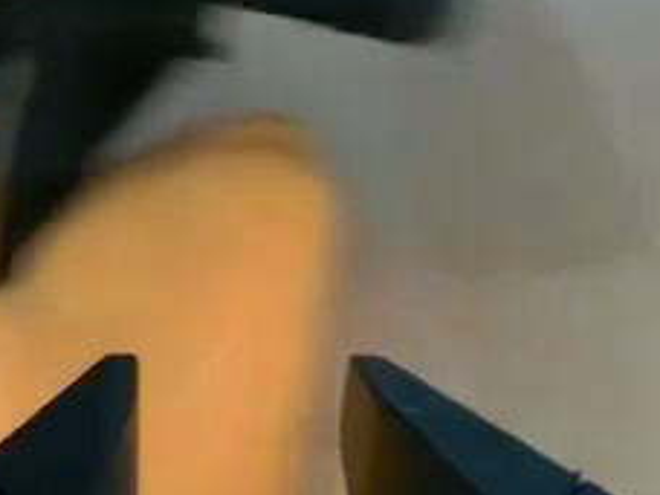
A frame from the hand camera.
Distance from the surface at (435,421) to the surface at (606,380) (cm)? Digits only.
11.7

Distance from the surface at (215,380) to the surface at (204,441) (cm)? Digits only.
1.3

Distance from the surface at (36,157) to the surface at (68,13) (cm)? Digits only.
3.6

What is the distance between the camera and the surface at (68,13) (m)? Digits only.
0.190

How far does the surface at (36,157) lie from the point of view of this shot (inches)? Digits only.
8.2

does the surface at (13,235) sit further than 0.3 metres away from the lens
no

